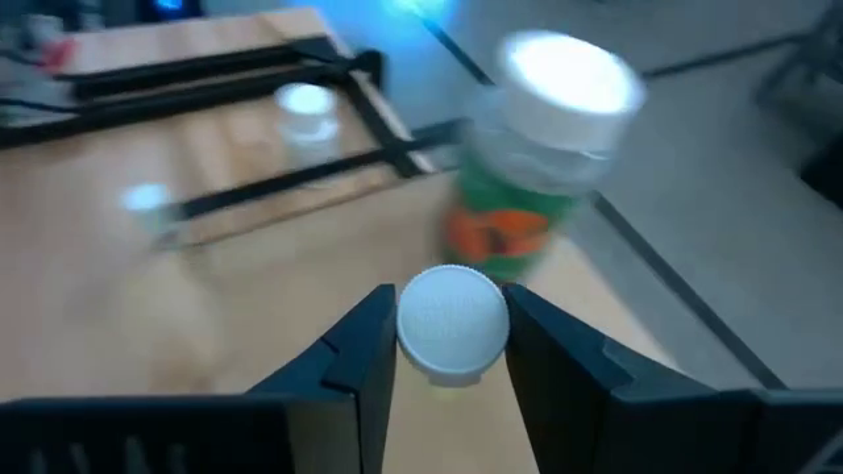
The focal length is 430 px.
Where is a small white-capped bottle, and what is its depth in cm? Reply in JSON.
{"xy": [452, 323], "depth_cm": 9.7}
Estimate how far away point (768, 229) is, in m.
1.700
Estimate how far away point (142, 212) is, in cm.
32.6
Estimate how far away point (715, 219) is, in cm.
169.0
